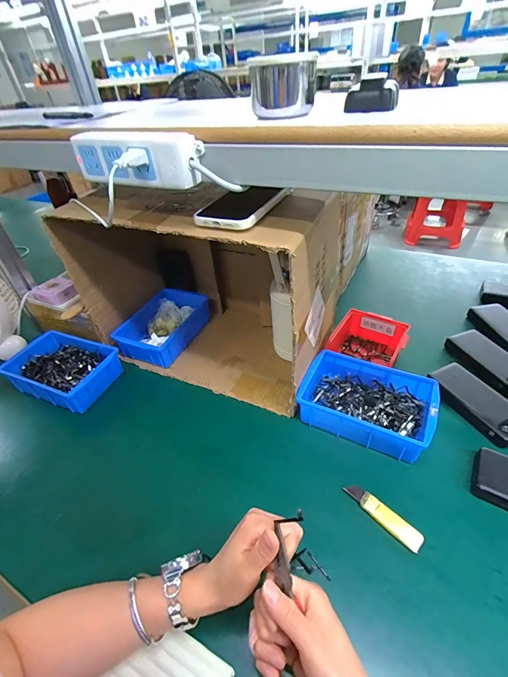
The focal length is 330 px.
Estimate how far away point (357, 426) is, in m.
0.513
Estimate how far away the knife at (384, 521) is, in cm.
43.4
